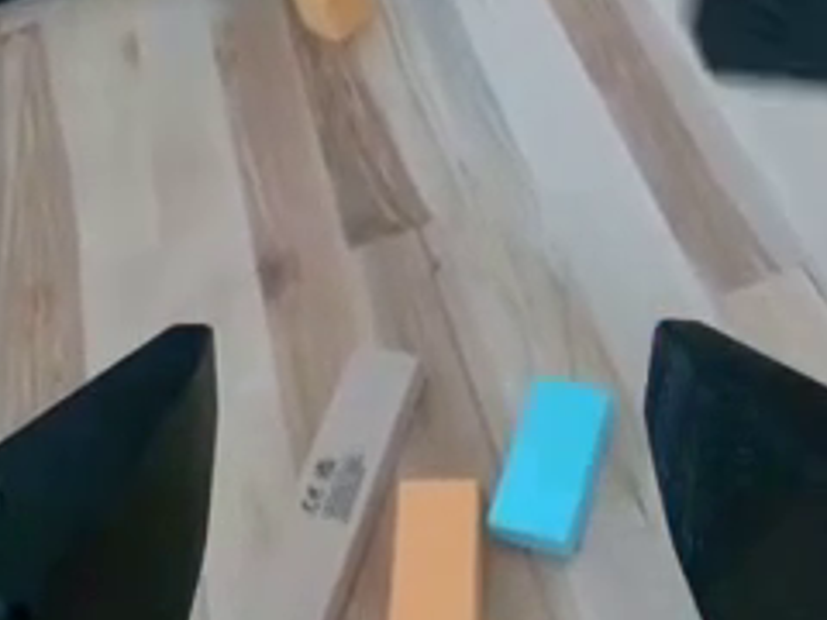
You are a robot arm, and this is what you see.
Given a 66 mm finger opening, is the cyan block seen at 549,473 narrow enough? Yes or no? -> yes
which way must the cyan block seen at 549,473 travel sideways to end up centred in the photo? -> left
